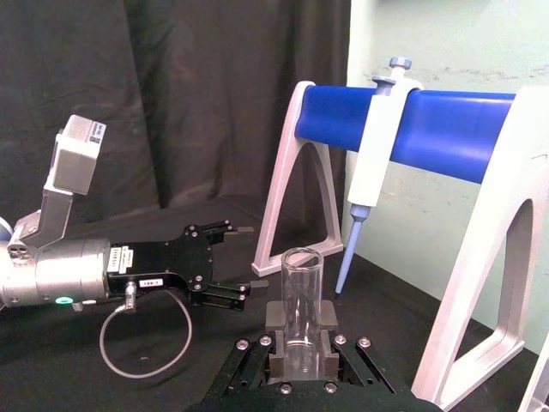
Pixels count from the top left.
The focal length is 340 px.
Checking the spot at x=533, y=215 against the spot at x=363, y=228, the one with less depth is the spot at x=533, y=215.
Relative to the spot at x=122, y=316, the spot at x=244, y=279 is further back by 0.080 m.
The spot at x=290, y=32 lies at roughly 0.750 m from the camera.
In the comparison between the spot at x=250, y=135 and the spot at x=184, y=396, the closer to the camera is the spot at x=184, y=396.
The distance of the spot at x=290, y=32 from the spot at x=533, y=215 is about 0.645 m.
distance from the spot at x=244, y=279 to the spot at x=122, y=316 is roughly 0.170 m
